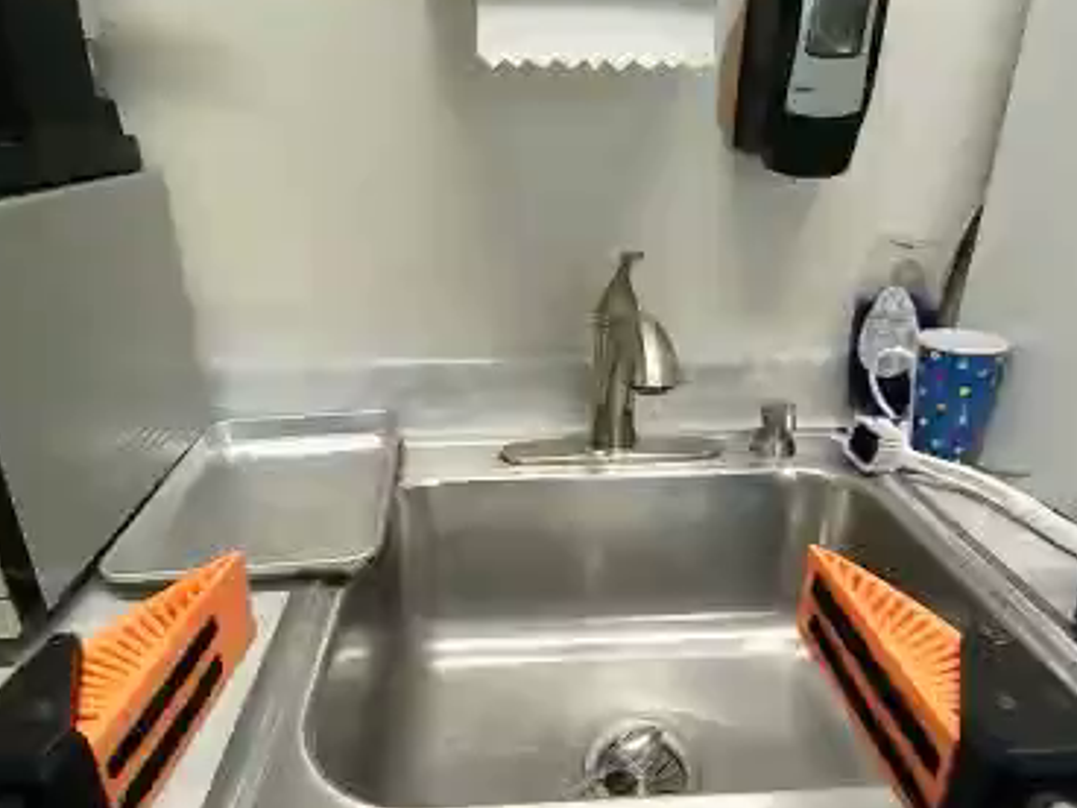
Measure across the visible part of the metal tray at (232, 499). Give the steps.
Real size ≈ 24.7 cm
Endpoints: (143, 505), (394, 490)
Size in the image = √((394 − 143)² + (505 − 490)²) = 251 px
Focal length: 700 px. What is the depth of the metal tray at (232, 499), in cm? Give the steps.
Depth = focal length × real size ÷ size in the image = 700 × 24.7 ÷ 251 = 68.9 cm
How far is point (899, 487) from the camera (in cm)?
74.7
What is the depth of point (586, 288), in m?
0.862
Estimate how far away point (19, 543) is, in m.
0.495
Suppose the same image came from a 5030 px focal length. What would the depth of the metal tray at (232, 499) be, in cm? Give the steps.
Depth = focal length × real size ÷ size in the image = 5030 × 24.7 ÷ 251 = 495.0 cm
